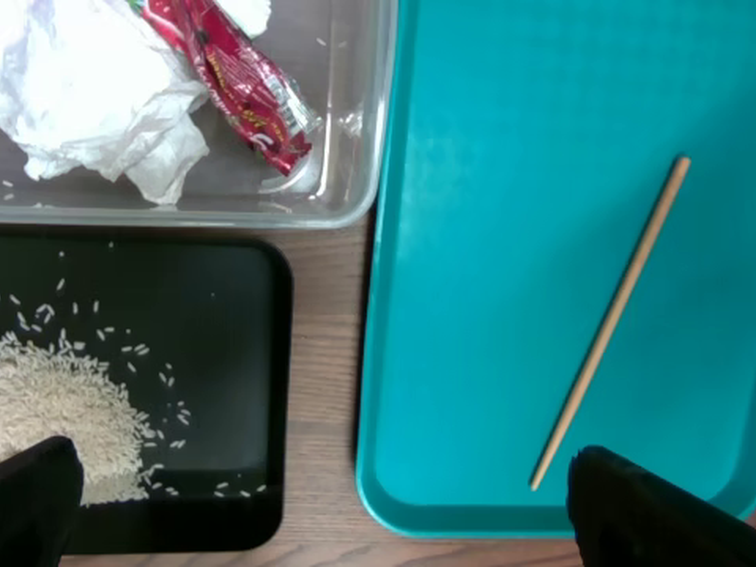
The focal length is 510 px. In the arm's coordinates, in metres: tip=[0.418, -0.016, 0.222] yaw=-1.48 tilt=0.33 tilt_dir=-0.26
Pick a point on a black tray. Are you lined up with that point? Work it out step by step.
Black tray: pixel (197, 292)
Where the gripper would land: (283, 287)
Offset right in the image ≈ -0.052 m
Offset up in the image ≈ -0.002 m
Image right, in the arm's axes = (cos(yaw), sin(yaw)) = (cos(-1.48), sin(-1.48)) = (0.091, -0.996)
Image up, in the arm's axes = (-sin(yaw), cos(yaw)) = (0.996, 0.091)
Move = offset right · image right + offset up · image up = -0.052 · (0.091, -0.996) + (-0.002) · (0.996, 0.091) = (-0.007, 0.052) m
Goal = tip + move = (0.418, -0.016) + (-0.007, 0.052) = (0.411, 0.036) m
Distance to move = √((-0.007)² + 0.052²) = 0.052 m
Lined up (within 0.02 m)? 0.052 ≥ 0.02, so no
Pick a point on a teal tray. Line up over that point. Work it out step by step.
Teal tray: pixel (558, 93)
Where the gripper would land: (283, 287)
Offset right in the image ≈ 0.169 m
Offset up in the image ≈ 0.121 m
Image right, in the arm's axes = (cos(yaw), sin(yaw)) = (cos(-1.48), sin(-1.48)) = (0.091, -0.996)
Image up, in the arm's axes = (-sin(yaw), cos(yaw)) = (0.996, 0.091)
Move = offset right · image right + offset up · image up = 0.169 · (0.091, -0.996) + 0.121 · (0.996, 0.091) = (0.136, -0.157) m
Goal = tip + move = (0.418, -0.016) + (0.136, -0.157) = (0.554, -0.173) m
Distance to move = √(0.136² + (-0.157)²) = 0.208 m
Lined up to begin with (within 0.02 m)? 0.208 ≥ 0.02, so no
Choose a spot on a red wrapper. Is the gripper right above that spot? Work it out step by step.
Red wrapper: pixel (268, 112)
Where the gripper would land: (283, 287)
Offset right in the image ≈ -0.009 m
Offset up in the image ≈ 0.097 m
Image right, in the arm's axes = (cos(yaw), sin(yaw)) = (cos(-1.48), sin(-1.48)) = (0.091, -0.996)
Image up, in the arm's axes = (-sin(yaw), cos(yaw)) = (0.996, 0.091)
Move = offset right · image right + offset up · image up = -0.009 · (0.091, -0.996) + 0.097 · (0.996, 0.091) = (0.096, 0.018) m
Goal = tip + move = (0.418, -0.016) + (0.096, 0.018) = (0.514, 0.002) m
Distance to move = √(0.096² + 0.018²) = 0.098 m
Lined up (within 0.02 m)? 0.098 ≥ 0.02, so no
